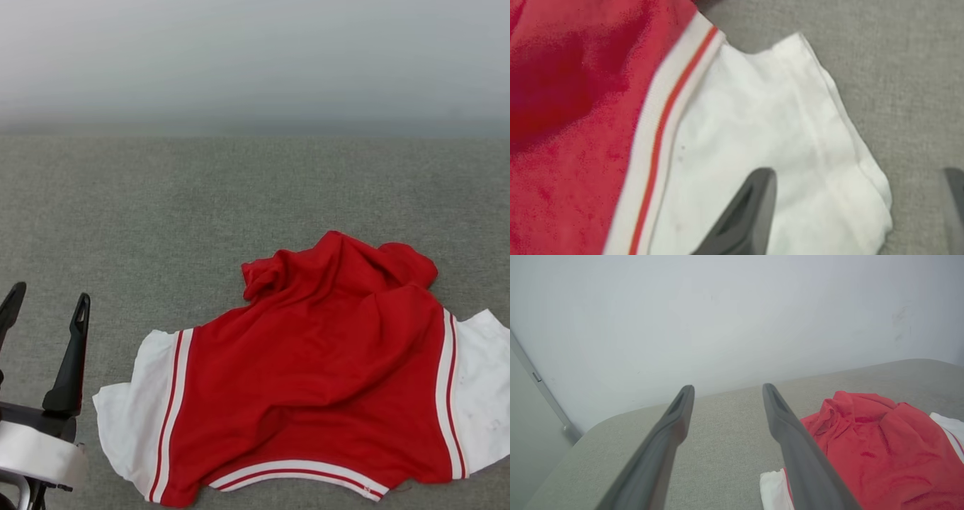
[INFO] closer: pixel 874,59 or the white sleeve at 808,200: the white sleeve at 808,200
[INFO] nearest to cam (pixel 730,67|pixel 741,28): pixel 730,67
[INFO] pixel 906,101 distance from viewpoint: 0.193 metres
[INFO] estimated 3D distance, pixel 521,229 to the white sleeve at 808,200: 0.128 metres
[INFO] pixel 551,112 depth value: 0.217 metres
